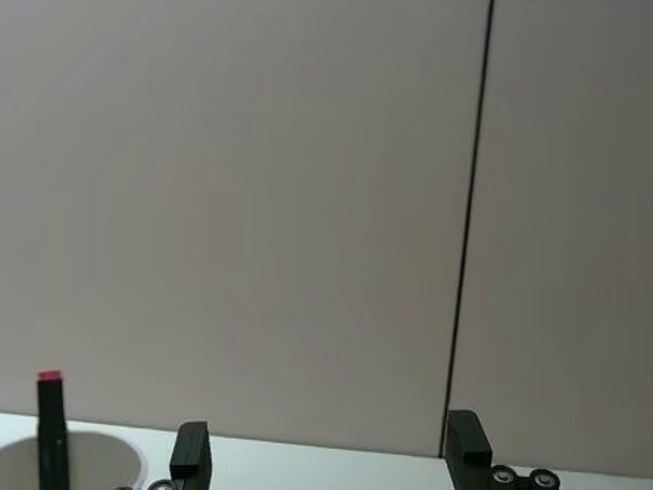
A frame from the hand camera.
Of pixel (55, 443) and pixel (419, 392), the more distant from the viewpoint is pixel (419, 392).
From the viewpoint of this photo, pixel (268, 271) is 19.6 inches away.
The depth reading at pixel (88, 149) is 19.2 inches.
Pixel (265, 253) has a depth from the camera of 19.5 inches.
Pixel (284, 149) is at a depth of 18.6 inches.
